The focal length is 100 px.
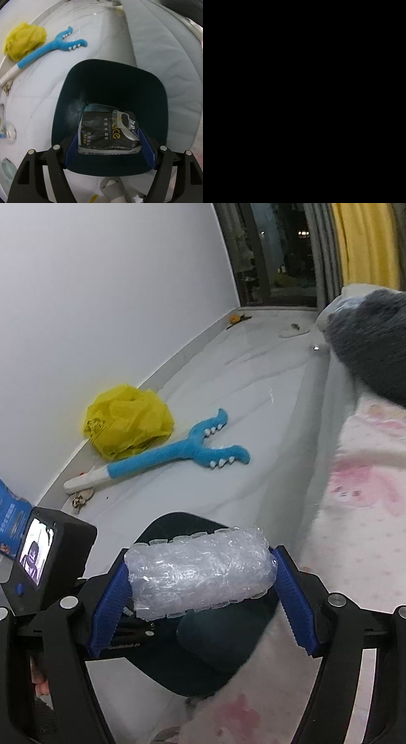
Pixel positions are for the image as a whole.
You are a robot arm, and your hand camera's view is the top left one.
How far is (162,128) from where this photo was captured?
6.98 inches

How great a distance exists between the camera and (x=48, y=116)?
0.411 meters

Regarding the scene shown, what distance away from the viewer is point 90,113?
118 mm

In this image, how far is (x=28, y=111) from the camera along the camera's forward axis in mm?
400

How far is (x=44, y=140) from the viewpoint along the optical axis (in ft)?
1.237

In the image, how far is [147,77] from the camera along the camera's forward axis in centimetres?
20.5

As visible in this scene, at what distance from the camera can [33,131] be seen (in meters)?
0.379

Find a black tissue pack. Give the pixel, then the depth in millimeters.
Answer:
(109, 133), 100 millimeters

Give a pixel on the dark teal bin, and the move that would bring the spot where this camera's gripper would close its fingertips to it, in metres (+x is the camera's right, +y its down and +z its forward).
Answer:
[111,87], offset (0.018, -0.081, 0.167)

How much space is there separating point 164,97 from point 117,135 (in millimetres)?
164

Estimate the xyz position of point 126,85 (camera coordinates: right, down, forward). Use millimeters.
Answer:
(72, -47, 266)

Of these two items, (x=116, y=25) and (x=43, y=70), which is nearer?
(x=43, y=70)

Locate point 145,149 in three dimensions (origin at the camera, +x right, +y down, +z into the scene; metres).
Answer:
(0.043, 0.049, 0.082)

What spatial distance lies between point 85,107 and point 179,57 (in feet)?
1.302

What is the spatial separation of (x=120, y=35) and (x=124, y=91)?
23.28 inches

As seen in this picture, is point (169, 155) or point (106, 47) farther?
point (106, 47)

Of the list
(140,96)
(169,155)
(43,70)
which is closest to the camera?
(169,155)

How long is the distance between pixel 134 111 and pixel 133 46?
10.75 inches

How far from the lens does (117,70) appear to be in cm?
21.2
